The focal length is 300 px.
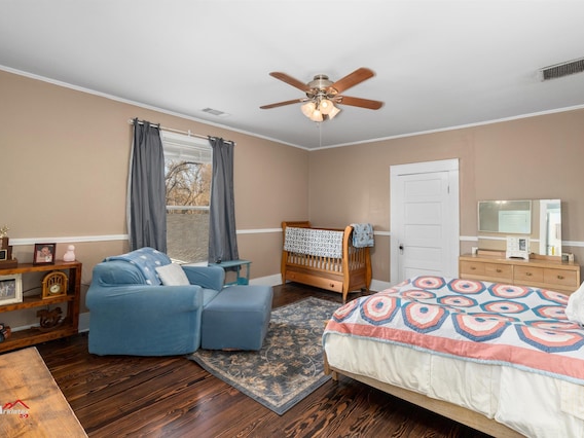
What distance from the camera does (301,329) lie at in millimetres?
3278

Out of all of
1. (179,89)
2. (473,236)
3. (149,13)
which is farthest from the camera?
(473,236)

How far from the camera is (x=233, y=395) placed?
6.98ft

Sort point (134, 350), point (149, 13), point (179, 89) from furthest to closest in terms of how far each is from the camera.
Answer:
point (179, 89) → point (134, 350) → point (149, 13)

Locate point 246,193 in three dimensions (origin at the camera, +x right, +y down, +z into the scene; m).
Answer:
(-0.72, -0.40, 4.84)

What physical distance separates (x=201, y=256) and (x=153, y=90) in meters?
2.20

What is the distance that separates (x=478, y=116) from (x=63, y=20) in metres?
4.28

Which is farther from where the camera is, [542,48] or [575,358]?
[542,48]

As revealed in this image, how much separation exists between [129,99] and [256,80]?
65.3 inches

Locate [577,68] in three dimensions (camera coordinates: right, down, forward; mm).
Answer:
(2461, -1298, 2497)

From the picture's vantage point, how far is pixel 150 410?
1976 millimetres

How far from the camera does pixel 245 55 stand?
8.00 ft

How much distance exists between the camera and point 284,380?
2.28m

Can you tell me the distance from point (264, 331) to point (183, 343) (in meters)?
0.72

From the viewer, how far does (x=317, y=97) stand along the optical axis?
8.47ft

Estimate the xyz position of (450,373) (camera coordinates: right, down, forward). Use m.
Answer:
(0.88, 0.86, 1.63)

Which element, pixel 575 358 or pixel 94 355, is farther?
pixel 94 355

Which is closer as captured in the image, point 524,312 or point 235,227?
point 524,312

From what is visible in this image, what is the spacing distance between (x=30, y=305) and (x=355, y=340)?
2.81 meters

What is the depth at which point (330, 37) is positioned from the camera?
215cm

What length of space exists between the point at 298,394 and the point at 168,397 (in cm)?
90

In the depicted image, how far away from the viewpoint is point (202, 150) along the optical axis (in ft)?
14.2

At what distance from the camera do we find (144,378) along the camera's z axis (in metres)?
2.35
